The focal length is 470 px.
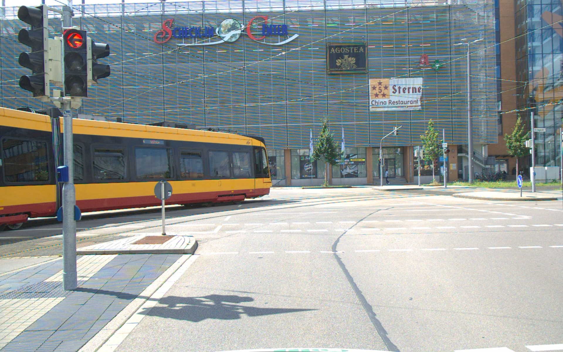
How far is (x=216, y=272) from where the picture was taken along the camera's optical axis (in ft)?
23.9

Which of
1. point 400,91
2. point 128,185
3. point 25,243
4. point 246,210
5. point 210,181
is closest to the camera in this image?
point 25,243

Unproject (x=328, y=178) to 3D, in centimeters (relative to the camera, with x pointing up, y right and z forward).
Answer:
(-66, 537, 6011)

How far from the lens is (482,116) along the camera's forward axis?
201 feet

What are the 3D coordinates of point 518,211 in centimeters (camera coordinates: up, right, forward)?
(-126, 806, 1638)

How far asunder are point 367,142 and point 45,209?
50.9 m

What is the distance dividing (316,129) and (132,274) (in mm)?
55579

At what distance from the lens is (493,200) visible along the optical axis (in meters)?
21.9

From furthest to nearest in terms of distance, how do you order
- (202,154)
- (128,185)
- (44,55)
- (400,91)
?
(400,91) → (202,154) → (128,185) → (44,55)

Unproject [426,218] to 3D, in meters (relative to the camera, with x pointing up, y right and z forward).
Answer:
(-1.33, 4.32, 14.61)

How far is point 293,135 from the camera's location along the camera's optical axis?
61848 mm

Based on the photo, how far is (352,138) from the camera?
6171cm

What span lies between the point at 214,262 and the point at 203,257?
1.19ft

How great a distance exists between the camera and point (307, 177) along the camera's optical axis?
62.5 metres

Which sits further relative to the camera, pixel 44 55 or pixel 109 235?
pixel 109 235

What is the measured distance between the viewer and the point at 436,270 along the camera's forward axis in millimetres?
7403

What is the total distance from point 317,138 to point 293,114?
14.1 feet

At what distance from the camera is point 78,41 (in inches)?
231

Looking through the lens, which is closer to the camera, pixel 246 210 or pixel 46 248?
pixel 46 248

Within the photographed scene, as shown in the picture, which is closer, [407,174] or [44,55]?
[44,55]

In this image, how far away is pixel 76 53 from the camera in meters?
5.81

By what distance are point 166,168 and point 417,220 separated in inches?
487

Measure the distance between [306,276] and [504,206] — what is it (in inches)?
551
